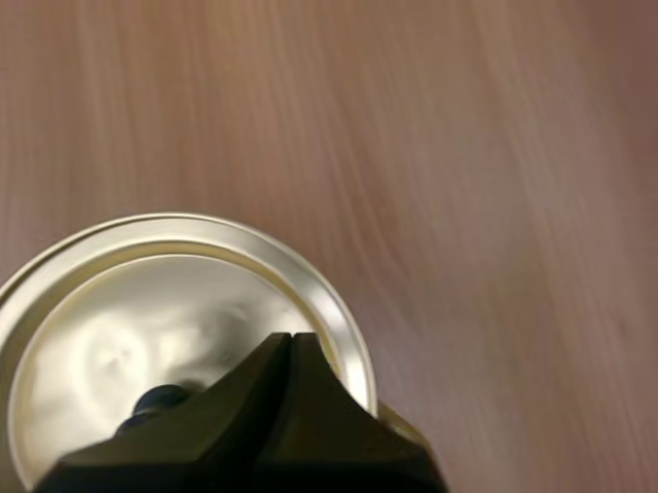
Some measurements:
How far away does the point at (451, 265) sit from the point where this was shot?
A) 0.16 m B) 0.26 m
B
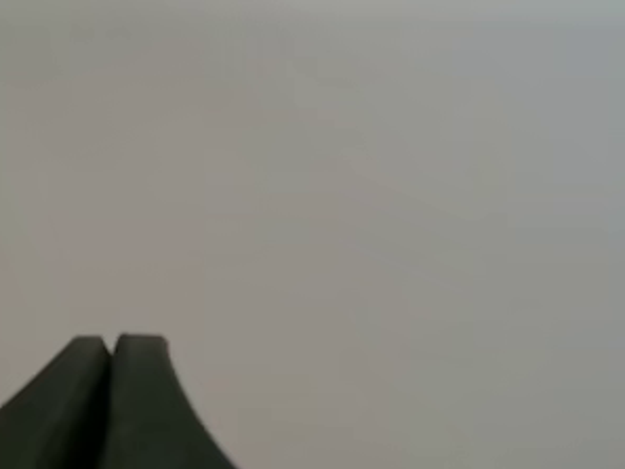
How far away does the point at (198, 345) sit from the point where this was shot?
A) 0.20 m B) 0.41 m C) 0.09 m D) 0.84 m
B
